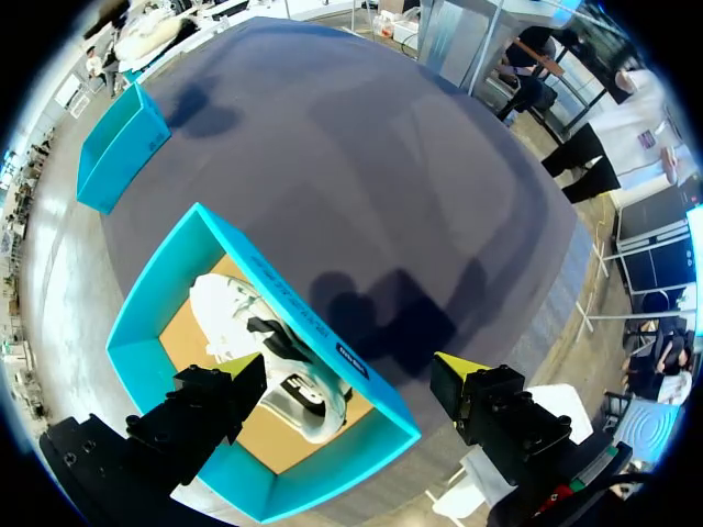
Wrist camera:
Q: the point at x=432, y=287 vs the point at x=281, y=408, which is further away
Answer in a sentence.
A: The point at x=432, y=287 lies farther out.
Q: Camera distance of the point at x=314, y=309? Round it. Tell me briefly.
A: Roughly 35 cm from the viewpoint.
Q: I'm wondering how far the point at x=432, y=287 is from the point at x=353, y=255. Round it. Tell me briefly.
A: Straight line: 14 cm.
Q: Say which is nearer to the lens: the point at x=494, y=100 or the point at x=179, y=307. Answer in a sentence.
A: That would be the point at x=179, y=307.
Q: camera to the point at x=506, y=320 distance pls
Round it. Tell me briefly.
A: Maybe 35 cm.
Q: Depth to the point at x=353, y=255, please. Round it. Tell me briefly.
A: About 36 cm from the camera.
Q: How far are the point at x=281, y=408 and the point at x=314, y=309 from each other? Round it. Tell me briefly.
A: Looks like 16 cm.
